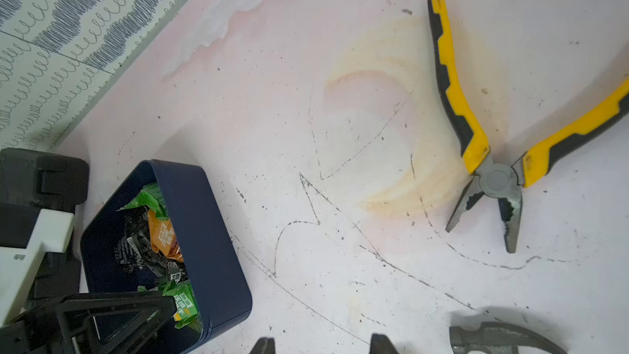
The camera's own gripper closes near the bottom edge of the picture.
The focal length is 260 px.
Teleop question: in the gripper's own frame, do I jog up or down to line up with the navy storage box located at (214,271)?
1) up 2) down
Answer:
2) down
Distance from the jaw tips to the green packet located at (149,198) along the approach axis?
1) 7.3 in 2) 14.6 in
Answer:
1) 7.3 in
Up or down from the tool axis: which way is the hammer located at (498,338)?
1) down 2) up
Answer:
1) down
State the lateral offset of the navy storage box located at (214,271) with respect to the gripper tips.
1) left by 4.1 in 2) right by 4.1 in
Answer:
1) left by 4.1 in
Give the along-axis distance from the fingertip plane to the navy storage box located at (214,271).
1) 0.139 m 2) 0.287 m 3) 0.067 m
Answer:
1) 0.139 m
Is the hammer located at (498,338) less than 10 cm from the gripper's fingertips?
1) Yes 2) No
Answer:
2) No
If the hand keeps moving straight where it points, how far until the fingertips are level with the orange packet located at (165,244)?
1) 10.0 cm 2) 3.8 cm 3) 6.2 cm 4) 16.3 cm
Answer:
4) 16.3 cm
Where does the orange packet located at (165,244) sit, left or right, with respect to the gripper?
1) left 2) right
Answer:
1) left
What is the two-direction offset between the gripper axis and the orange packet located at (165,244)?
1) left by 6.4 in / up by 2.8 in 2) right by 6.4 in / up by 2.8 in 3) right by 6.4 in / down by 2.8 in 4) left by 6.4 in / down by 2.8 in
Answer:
4) left by 6.4 in / down by 2.8 in
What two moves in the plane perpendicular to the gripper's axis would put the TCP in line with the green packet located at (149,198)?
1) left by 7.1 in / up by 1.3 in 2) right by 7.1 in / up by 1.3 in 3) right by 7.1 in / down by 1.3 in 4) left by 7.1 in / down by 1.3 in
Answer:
4) left by 7.1 in / down by 1.3 in
